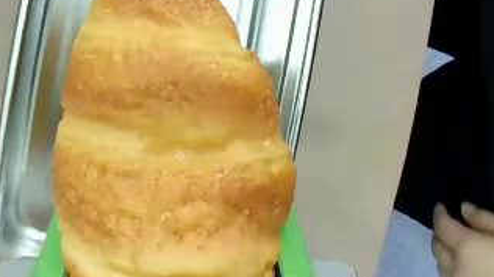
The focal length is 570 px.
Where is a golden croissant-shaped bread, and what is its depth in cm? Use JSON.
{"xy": [172, 161], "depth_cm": 10.2}
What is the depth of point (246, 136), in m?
0.11
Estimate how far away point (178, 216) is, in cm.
9.9
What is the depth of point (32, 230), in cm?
26.4
